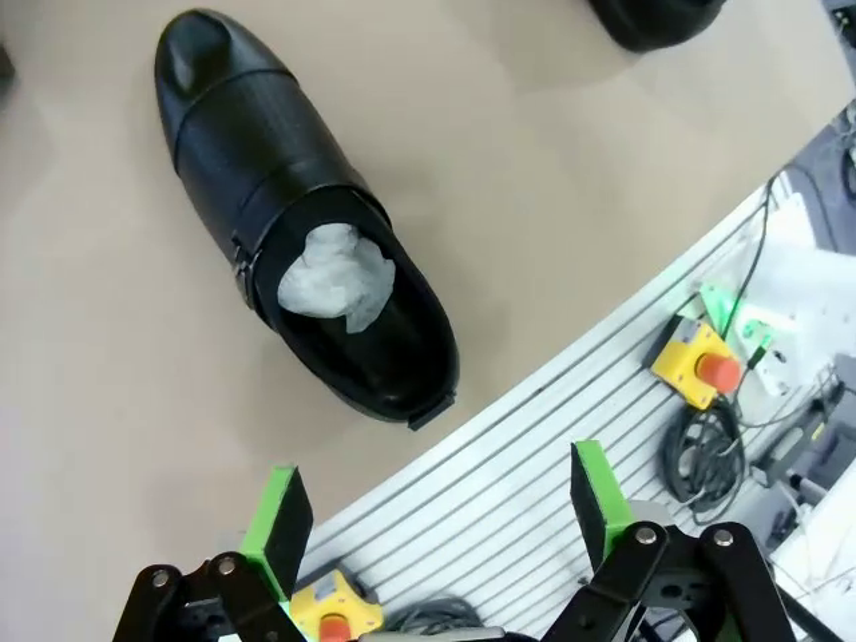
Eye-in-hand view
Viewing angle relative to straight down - 16°
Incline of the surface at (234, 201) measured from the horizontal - 43°
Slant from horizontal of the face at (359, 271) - 17°
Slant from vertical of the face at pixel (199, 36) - 75°
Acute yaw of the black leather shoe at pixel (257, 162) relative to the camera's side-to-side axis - 59°
